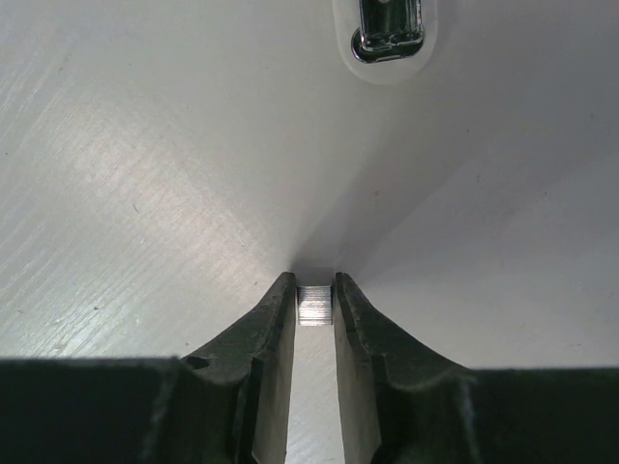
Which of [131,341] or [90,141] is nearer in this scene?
[90,141]

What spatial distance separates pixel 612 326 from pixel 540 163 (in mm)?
72

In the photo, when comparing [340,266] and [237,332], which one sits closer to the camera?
[237,332]

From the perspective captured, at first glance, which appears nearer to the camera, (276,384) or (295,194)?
(276,384)

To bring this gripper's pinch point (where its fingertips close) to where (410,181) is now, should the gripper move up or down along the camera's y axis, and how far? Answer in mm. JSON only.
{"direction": "up", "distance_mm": 34}

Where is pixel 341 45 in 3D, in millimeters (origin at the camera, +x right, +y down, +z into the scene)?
(9, -54, 120)

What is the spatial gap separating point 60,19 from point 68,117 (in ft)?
0.093

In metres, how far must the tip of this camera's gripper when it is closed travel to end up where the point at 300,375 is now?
0.046

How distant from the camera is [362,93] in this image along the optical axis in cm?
12.5

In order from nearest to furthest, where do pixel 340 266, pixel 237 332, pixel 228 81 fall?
pixel 237 332, pixel 228 81, pixel 340 266

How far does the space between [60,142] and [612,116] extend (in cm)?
17.4

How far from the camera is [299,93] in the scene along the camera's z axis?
12.6 cm

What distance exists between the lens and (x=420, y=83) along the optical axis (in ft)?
0.403

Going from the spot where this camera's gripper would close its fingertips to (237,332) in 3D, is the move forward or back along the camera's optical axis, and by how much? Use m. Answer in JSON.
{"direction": "back", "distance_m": 0.058}

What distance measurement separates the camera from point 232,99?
0.422ft

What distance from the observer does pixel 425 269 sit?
14.7 cm

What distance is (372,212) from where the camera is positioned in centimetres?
14.0

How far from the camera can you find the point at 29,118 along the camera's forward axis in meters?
0.135

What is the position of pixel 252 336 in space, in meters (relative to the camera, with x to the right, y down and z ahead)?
(-0.012, 0.022, 0.088)

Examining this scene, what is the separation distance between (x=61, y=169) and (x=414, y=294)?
0.426ft

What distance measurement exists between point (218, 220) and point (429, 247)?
74mm

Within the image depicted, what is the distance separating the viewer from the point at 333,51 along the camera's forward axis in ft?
0.398

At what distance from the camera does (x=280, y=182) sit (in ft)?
0.452

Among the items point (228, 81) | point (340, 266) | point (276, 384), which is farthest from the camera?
point (340, 266)

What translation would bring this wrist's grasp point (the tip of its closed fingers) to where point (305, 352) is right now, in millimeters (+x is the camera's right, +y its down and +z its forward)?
(-3, 30, 15)

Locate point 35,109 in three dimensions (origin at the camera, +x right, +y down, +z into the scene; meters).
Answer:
(-0.088, -0.039, 0.134)

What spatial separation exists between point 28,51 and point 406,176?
4.83 inches
